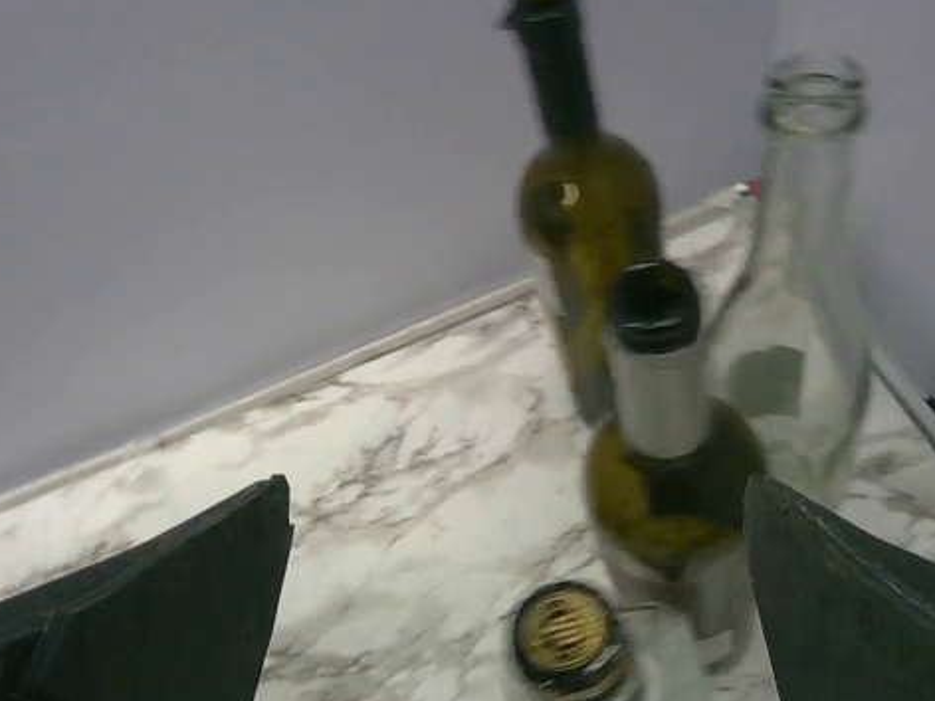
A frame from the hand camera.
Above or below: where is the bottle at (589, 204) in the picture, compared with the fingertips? above
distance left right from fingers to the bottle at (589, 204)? 28 millimeters right
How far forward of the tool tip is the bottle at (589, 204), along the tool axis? ~227 millimeters
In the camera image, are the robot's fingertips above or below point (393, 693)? above
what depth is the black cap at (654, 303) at ~213 millimeters
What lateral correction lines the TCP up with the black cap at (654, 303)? 36 millimeters right
